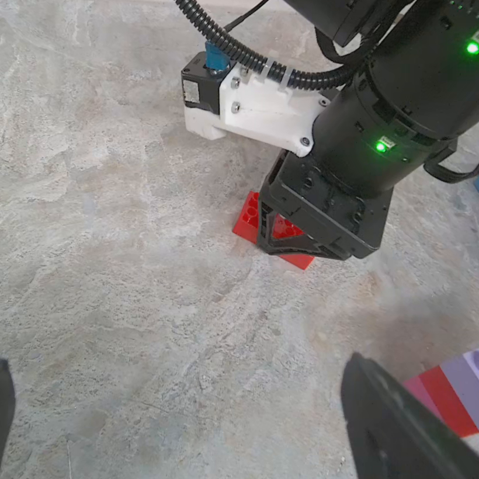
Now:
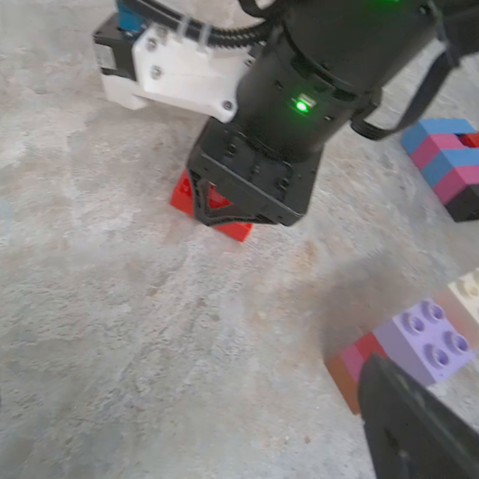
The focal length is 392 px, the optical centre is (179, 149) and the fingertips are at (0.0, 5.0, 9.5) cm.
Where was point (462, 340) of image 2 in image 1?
out of view
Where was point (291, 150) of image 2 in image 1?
[364, 186]
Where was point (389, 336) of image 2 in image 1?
[458, 371]
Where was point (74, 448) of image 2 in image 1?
[142, 429]
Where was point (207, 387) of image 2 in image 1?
[265, 396]
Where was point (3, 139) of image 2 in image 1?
[89, 143]
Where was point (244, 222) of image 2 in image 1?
[307, 254]
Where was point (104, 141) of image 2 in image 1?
[178, 153]
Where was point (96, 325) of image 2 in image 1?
[165, 321]
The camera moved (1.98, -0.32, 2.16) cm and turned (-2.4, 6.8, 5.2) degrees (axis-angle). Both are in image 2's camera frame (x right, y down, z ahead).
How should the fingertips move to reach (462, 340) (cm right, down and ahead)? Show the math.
In image 1: out of view, so can't triangulate
Estimated depth ≈ 19.7 cm
Right of the camera ≈ 14.3 cm
Down from the camera ≈ 9.0 cm
Offset = (right, down, depth) − fingertips = (14.3, 9.0, 19.7) − (0.0, 5.0, 9.5) = (14.3, 4.0, 10.2) cm
Between the fingers? no
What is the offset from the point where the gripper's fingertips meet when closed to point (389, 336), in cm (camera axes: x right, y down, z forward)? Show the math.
In image 1: (458, 371)
Lens distortion: small
Corrected for the turn = (458, 371) rotated by (2.4, -6.8, -5.2) degrees = (404, 313)
Disparity in y = 313 − 336 = -23 px
Pixels from centre = 313 − 149 = 164 px
Depth = (focal length × move down − pixels from centre × move ahead) / disparity = (392 × (-0.32) − 164 × 2.16) / (-23) = (-125.44 − 354.24) / (-23) = -479.68 / (-23) = 20.9 cm
Right of the camera ≈ 11.3 cm
Down from the camera ≈ 9.2 cm
Offset = (right, down, depth) − fingertips = (11.3, 9.2, 20.9) − (0.0, 5.0, 9.5) = (11.3, 4.2, 11.4) cm
Between the fingers? no
